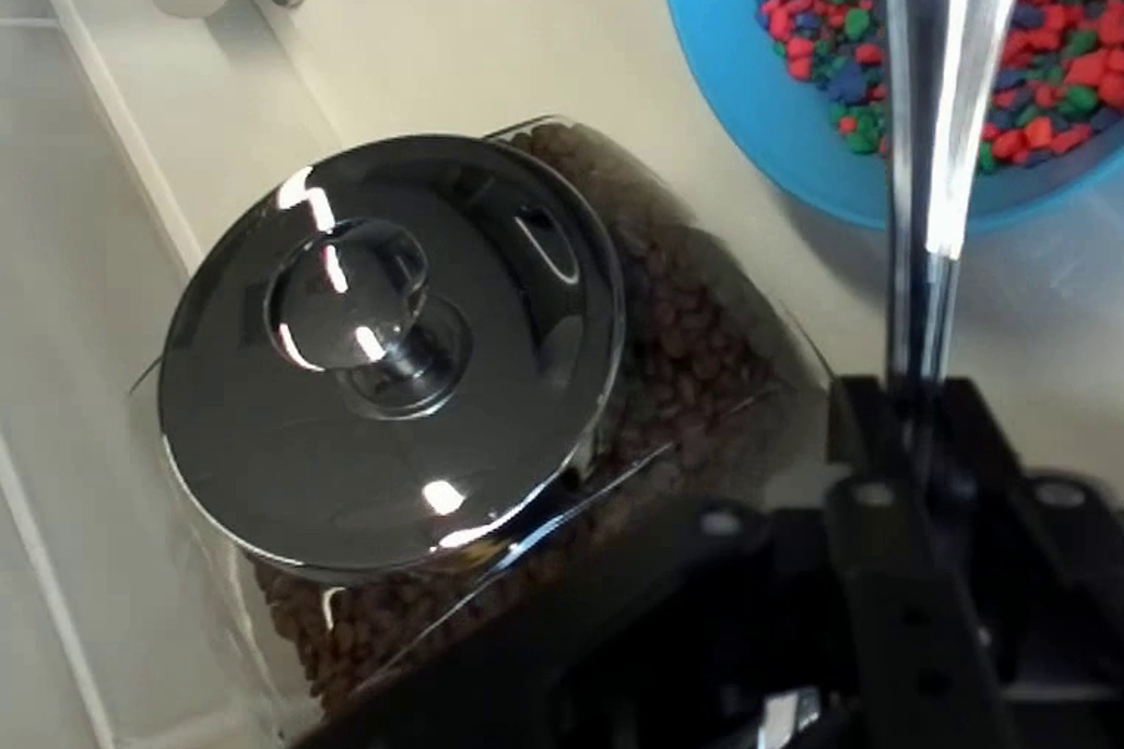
Find the true width of the shiny lid at [519, 302].
Options: 12.7 centimeters | 26.5 centimeters
12.7 centimeters

Nearer to camera: the silver spoon at [940, 96], or the shiny lid at [519, 302]?
Options: the shiny lid | the silver spoon
the silver spoon

Work out how far the shiny lid at [519, 302] is from the round blue bowl at [711, 9].
Options: 5.3 centimeters | 10.5 centimeters
10.5 centimeters

Tell me how far into the scene the round blue bowl at [711, 9] sits, measured from the camera.
Options: 67.6 centimeters | 31.7 centimeters
31.7 centimeters

